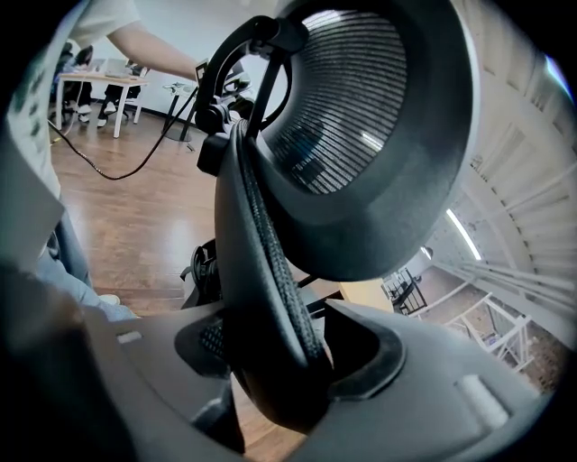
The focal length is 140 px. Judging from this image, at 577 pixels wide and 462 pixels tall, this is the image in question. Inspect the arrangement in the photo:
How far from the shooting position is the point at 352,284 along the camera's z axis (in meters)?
0.75

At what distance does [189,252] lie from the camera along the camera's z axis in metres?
1.05
